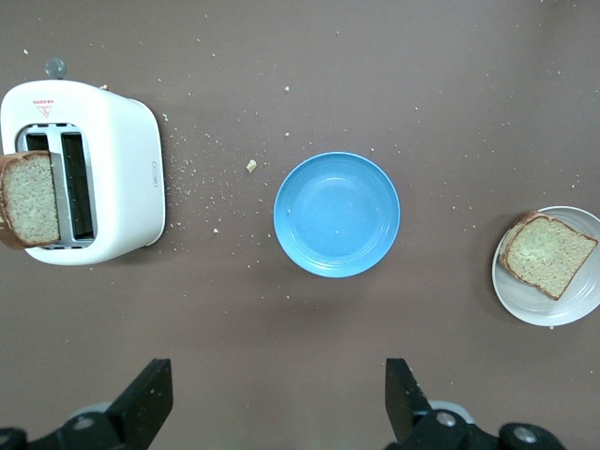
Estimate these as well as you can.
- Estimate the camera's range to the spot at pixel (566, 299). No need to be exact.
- Approx. 59 centimeters.
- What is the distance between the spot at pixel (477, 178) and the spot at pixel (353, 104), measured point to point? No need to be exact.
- Approx. 23 centimeters.
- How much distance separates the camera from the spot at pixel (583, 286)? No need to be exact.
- Approx. 59 centimeters.
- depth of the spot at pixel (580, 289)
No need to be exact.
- Approx. 59 centimeters.
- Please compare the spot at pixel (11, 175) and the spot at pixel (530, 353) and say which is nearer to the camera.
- The spot at pixel (11, 175).
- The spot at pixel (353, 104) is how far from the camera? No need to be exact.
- Approx. 57 centimeters.
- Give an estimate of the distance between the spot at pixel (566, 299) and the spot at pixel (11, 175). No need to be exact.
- Approx. 79 centimeters.
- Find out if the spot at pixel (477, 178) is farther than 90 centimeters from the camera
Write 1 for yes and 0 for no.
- 0
